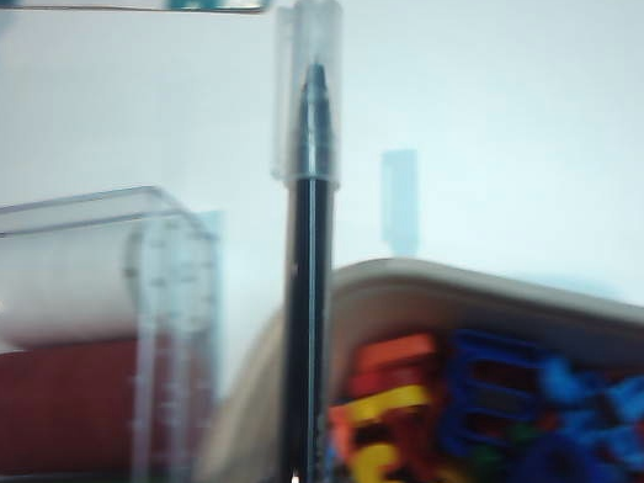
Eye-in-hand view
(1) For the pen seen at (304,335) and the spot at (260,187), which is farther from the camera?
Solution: The spot at (260,187).
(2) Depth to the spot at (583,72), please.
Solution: Roughly 7.9 in.
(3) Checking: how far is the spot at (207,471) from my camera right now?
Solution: Roughly 5.4 in.
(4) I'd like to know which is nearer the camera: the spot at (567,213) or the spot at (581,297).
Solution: The spot at (581,297).
